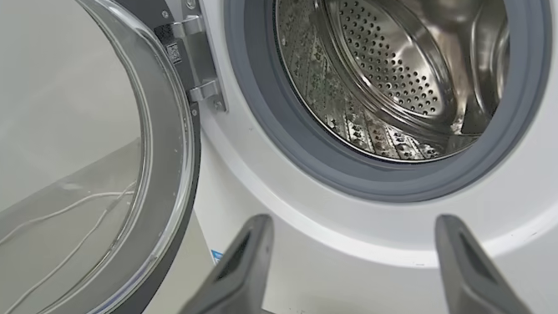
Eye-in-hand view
Give me the depth of the spot at (223, 167). Reply in plain English.
The range from the camera to the spot at (223, 167) is 59.4 cm.
Range to the spot at (253, 294)? Reply in plain English.
Relative to the camera, the spot at (253, 294) sits at a depth of 9.1 cm.
Along the viewing direction, how far away is the spot at (468, 39)? Reply in plain English.
Seen from the camera, the spot at (468, 39) lies at a depth of 70.0 cm.
I'm checking: the spot at (296, 121) further than 100 cm from the camera? Return a boolean.
False
How far off is the spot at (468, 39) from the spot at (321, 298)? Reply in plain English.
A straight line from the spot at (321, 298) to the spot at (468, 39) would be 50.7 cm long.
How far off is the spot at (494, 186) from the spot at (316, 311)? Reply in plain English.
The distance from the spot at (316, 311) to the spot at (494, 186) is 37.0 cm.
distance from camera to the spot at (316, 311)? Reply in plain English.
The spot at (316, 311) appears at a camera distance of 63.9 cm.
